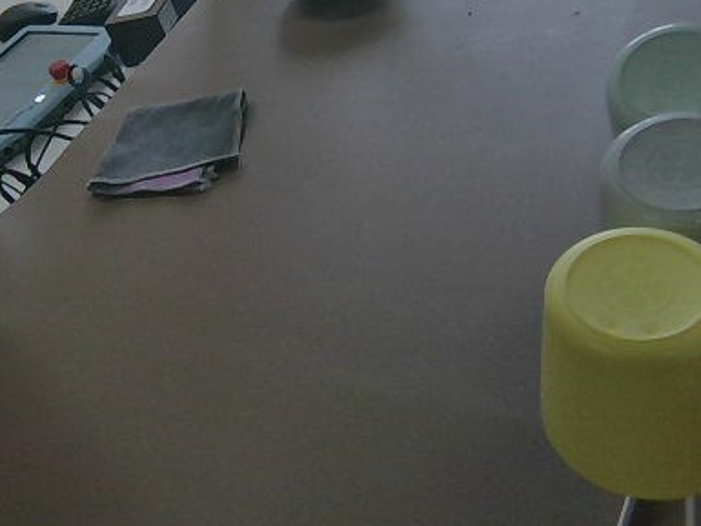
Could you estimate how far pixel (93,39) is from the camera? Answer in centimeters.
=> 111.9
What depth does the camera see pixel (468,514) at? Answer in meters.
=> 0.417
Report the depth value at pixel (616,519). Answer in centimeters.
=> 39.7
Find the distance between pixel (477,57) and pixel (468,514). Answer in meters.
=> 0.410
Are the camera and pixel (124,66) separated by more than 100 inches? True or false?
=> False
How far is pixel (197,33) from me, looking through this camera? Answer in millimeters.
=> 888
